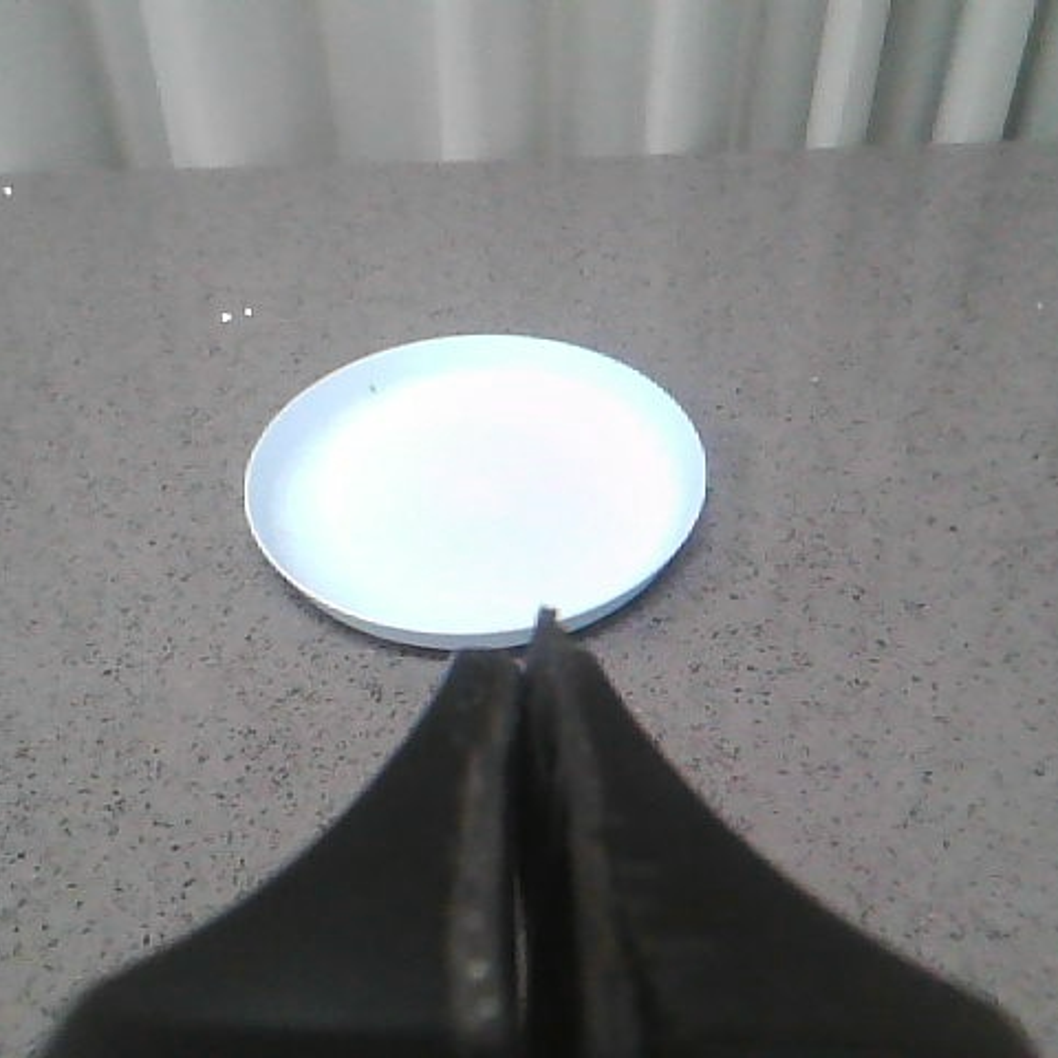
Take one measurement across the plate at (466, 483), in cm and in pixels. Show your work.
Physical span ≈ 18.0 cm
Opposite edges: (245, 492), (704, 492)
Span in pixels = 704 - 245 = 459 px
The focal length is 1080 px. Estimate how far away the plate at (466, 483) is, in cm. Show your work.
Depth = focal length × physical span / span in pixels = 1080 × 18.0 / 459 = 42.4 cm
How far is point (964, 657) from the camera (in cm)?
37.7
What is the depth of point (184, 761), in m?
0.353
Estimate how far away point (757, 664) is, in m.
0.378
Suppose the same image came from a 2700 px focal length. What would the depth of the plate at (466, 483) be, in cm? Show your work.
Depth = focal length × physical span / span in pixels = 2700 × 18.0 / 459 = 105.9 cm
